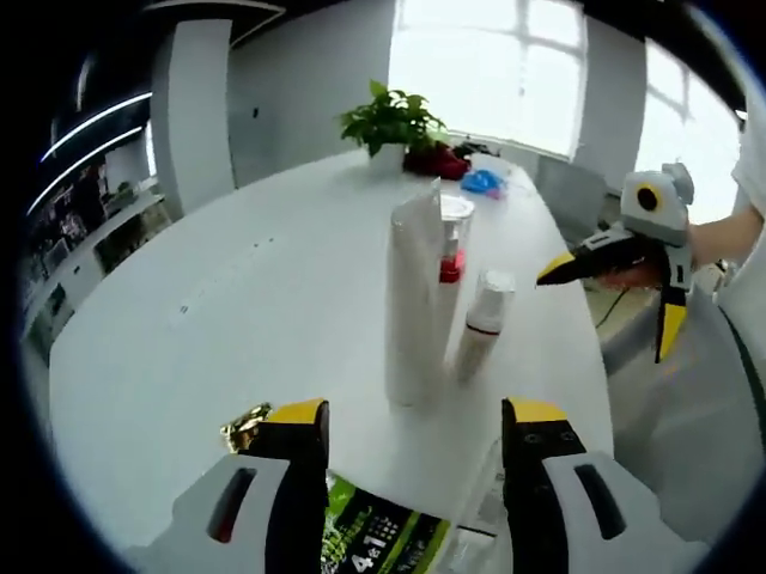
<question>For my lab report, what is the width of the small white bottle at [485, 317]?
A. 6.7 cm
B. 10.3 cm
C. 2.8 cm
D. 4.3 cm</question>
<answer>C</answer>
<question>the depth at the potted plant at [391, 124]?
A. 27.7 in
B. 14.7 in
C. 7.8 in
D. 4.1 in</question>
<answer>A</answer>
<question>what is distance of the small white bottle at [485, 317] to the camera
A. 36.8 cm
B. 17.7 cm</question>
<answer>B</answer>
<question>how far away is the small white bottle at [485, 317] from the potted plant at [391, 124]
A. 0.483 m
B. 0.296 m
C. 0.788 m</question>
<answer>C</answer>
